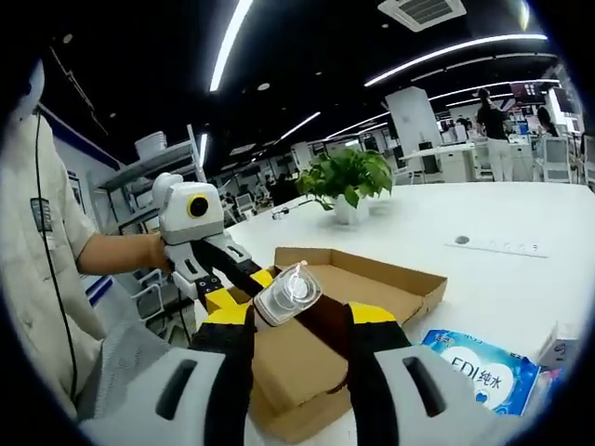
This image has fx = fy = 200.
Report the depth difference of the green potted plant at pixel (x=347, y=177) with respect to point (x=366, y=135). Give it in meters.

-4.70

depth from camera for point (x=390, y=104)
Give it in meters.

4.46

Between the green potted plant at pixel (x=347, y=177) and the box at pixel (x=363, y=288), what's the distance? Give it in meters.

0.44

